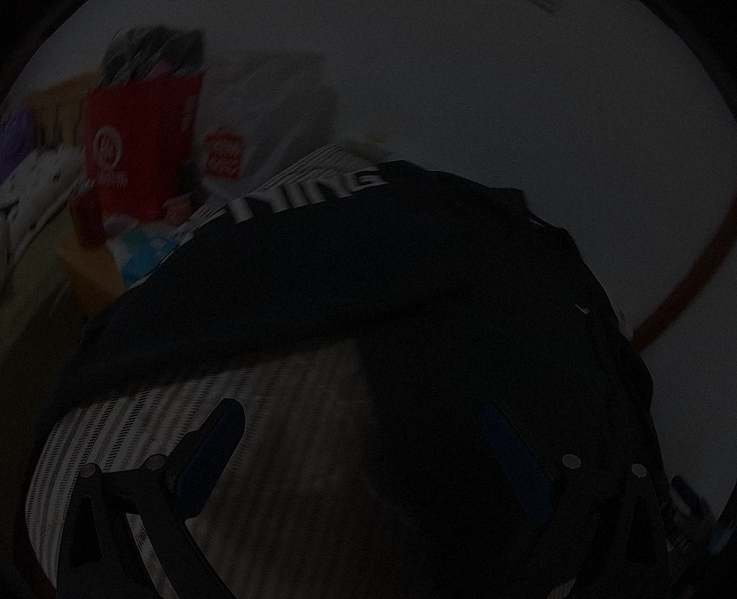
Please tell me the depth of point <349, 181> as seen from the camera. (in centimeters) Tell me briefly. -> Close to 34.1 cm.
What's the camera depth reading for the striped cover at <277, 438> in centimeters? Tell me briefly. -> 12.7 cm or so.
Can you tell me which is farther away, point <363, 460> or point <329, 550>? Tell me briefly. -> Probably point <363, 460>.
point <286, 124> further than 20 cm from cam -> Yes
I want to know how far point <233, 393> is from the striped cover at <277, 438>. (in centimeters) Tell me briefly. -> approx 3.2 cm
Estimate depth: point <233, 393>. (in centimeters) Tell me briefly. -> It's roughly 13.2 cm from the lens.
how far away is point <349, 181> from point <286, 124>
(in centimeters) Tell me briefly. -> Looks like 17.7 cm.
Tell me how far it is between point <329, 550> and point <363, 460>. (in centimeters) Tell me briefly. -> Around 5.3 cm.
